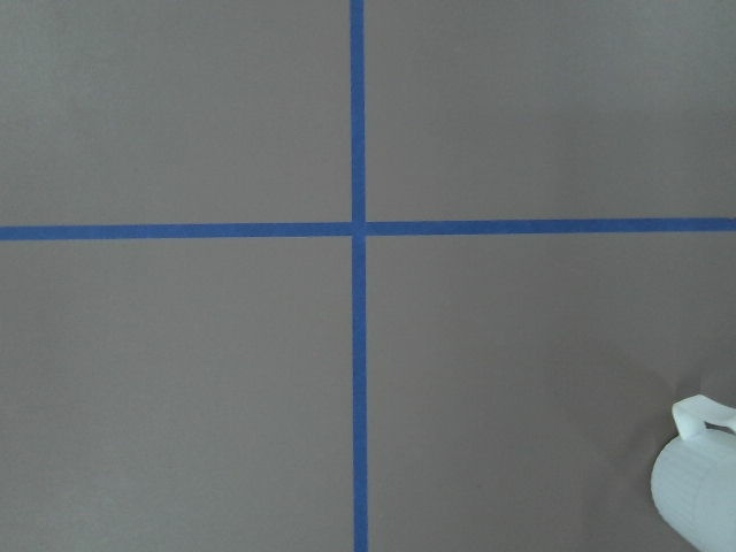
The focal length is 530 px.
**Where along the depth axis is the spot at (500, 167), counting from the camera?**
0.382m.

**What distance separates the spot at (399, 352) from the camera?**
0.378m.

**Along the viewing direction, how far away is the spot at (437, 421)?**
0.377m.

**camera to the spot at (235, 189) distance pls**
0.379m.

